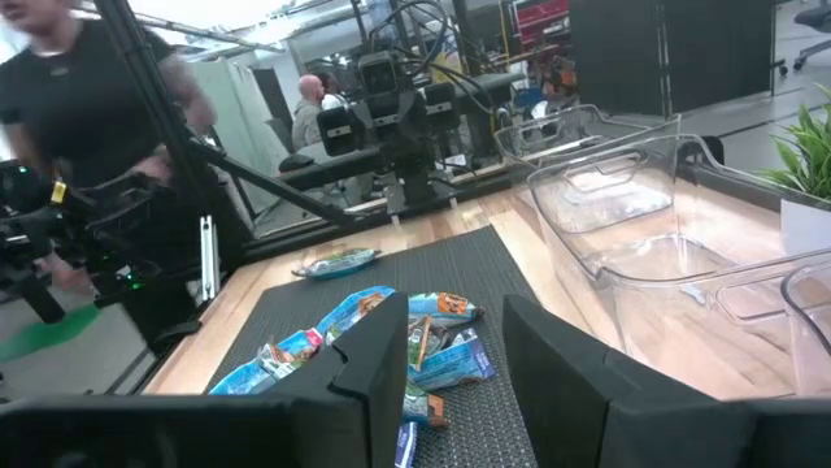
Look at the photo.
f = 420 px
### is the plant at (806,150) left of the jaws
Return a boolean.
false

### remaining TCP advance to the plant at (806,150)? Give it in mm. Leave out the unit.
212

